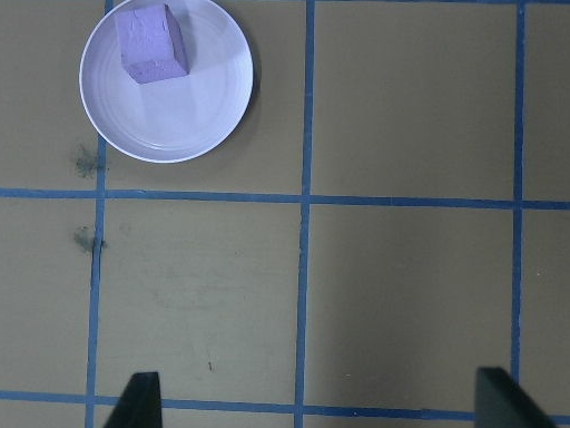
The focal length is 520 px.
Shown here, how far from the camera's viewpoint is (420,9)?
1.945 feet

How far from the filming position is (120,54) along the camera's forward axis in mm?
538

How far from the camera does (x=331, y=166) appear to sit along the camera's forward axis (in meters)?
0.594

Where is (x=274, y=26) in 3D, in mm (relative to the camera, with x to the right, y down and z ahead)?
(-12, -221, 597)

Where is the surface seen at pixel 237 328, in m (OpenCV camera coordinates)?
(-0.054, 0.131, 0.595)

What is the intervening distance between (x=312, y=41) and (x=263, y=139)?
0.129 metres

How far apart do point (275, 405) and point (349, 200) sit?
0.811 ft

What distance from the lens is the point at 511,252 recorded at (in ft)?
1.927

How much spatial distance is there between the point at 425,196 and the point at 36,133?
46.3 centimetres

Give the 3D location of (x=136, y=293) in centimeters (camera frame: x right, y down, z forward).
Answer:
(-17.2, 9.2, 59.9)

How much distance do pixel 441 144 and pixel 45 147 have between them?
464 millimetres

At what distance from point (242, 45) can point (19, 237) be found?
1.132 ft

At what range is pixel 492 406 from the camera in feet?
0.447

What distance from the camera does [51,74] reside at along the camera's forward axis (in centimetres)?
60.4

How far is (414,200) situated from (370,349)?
0.580ft

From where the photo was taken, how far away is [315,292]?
1.947ft

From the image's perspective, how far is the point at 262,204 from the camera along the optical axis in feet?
1.955

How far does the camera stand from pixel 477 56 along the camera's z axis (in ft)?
1.937
